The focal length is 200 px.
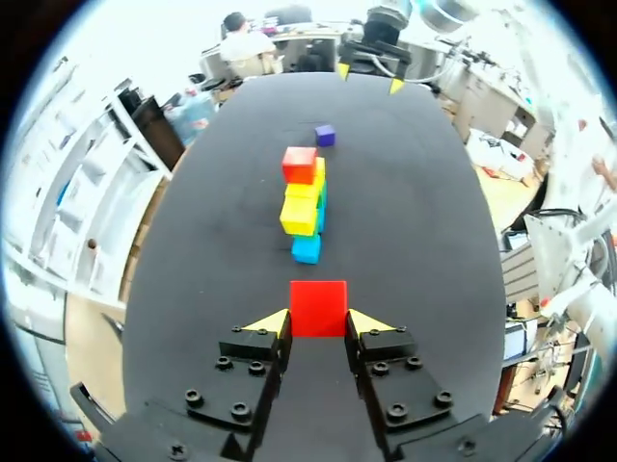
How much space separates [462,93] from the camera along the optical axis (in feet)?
4.350

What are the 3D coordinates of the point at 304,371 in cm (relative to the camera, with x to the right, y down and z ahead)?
(-1.7, 17.3, 21.7)

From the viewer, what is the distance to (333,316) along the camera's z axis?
0.102 meters

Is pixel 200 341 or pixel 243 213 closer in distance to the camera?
pixel 200 341

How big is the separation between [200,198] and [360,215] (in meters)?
0.292

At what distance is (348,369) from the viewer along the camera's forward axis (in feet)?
0.707

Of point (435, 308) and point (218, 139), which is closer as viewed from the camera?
point (435, 308)

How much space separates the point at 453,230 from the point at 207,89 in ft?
8.008

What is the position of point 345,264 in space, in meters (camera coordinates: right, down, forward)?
(0.038, 0.039, 0.274)

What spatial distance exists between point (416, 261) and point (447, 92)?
8.365ft

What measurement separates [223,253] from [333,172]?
0.744 ft

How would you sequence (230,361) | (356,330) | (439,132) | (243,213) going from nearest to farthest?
(230,361) → (356,330) → (243,213) → (439,132)

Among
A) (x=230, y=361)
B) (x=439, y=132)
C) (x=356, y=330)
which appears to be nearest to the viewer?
(x=230, y=361)

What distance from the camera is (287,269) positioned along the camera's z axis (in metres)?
0.275

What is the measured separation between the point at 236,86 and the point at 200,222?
8.644 feet

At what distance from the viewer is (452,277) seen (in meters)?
0.255

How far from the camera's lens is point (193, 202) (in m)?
0.332

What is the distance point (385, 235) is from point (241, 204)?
0.236 metres

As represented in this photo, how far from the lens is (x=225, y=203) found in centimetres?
32.6

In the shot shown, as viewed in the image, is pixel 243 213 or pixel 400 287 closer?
pixel 400 287

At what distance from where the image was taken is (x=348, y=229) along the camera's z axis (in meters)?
0.296

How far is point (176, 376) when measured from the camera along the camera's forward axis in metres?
0.204

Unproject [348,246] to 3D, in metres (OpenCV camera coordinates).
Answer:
(0.043, 0.016, 0.284)
